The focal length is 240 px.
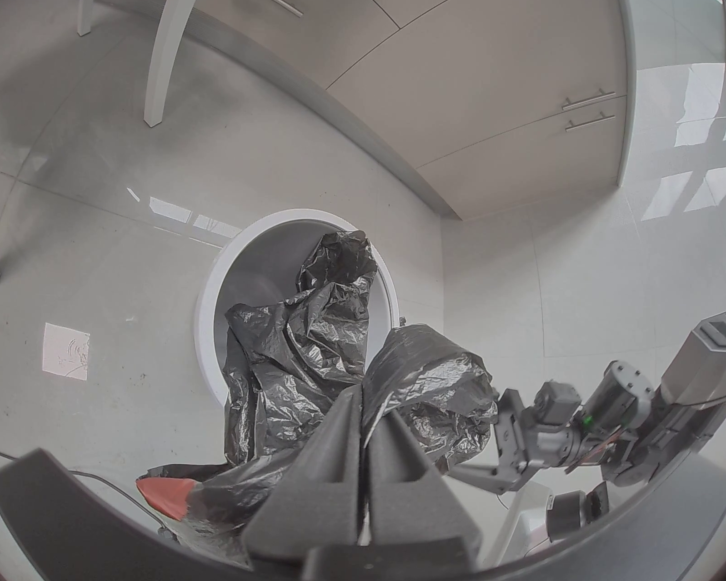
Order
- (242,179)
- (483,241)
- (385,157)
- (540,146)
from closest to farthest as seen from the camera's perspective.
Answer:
1. (242,179)
2. (540,146)
3. (385,157)
4. (483,241)

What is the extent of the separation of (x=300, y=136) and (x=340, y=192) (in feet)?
0.60

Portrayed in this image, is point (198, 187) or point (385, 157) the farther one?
point (385, 157)

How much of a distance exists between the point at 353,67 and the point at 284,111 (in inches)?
8.24

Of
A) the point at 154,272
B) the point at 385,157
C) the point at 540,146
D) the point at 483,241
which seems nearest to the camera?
the point at 154,272

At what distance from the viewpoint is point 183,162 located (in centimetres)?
31.6

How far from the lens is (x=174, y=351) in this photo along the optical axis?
11.88 inches

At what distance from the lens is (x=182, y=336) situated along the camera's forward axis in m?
0.31

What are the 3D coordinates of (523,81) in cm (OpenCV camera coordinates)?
(36.2, -45.2, 33.4)

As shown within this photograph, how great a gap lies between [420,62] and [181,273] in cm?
60.9

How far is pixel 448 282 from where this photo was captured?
99.7 centimetres

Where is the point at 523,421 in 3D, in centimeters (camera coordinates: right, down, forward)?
(15.7, 13.1, 18.9)

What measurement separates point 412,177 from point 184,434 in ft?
3.19

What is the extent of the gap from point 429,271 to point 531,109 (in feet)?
2.15

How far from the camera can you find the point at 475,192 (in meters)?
0.78

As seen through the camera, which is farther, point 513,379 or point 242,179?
point 513,379

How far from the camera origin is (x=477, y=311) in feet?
2.90

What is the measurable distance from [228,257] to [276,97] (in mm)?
562

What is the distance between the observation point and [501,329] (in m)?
0.81

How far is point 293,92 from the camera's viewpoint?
482mm

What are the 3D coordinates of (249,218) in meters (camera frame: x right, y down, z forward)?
(-0.220, -0.136, 0.414)

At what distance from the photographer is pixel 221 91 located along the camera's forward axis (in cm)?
35.4
